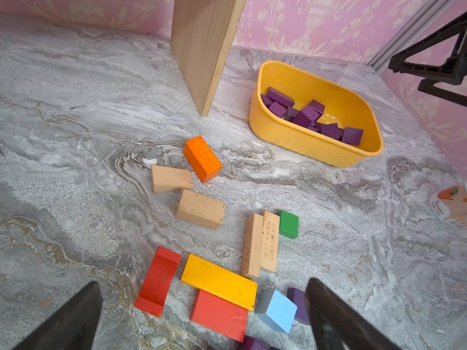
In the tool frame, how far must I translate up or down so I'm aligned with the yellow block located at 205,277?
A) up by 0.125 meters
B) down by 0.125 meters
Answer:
B
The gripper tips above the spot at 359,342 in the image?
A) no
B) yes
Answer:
B
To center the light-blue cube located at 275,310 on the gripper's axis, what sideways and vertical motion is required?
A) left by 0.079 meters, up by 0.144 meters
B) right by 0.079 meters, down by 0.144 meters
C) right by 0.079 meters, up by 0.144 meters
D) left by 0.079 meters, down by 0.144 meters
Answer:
B
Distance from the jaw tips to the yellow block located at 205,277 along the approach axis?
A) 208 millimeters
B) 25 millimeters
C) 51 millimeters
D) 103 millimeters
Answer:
D
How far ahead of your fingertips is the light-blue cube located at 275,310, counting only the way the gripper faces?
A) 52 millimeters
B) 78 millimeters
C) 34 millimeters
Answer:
B
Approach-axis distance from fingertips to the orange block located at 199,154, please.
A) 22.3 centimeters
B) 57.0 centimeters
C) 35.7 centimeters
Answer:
A
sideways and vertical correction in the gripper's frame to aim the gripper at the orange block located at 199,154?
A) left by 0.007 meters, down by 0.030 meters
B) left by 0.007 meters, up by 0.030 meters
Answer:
A
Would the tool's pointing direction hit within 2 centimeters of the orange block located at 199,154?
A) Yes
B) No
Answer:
B
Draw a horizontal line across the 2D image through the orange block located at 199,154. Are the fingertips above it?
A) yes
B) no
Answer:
B
